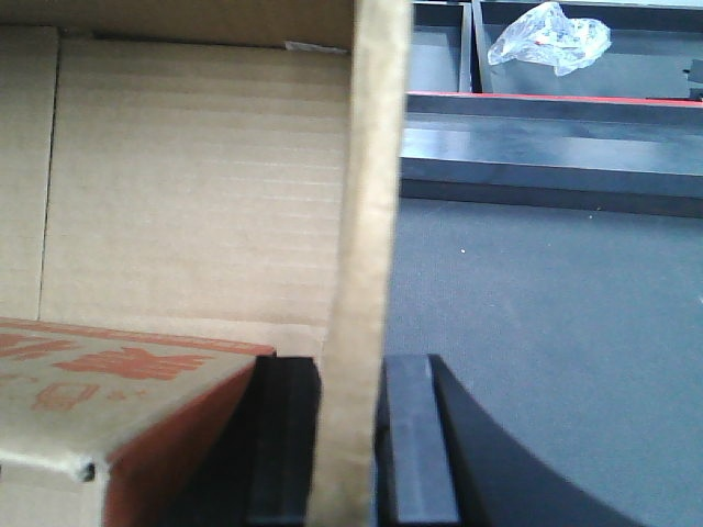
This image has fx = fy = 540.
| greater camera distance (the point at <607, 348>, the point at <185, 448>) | the point at <607, 348> |
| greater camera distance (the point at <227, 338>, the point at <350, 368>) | the point at <227, 338> |
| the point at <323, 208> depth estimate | 0.259 metres |
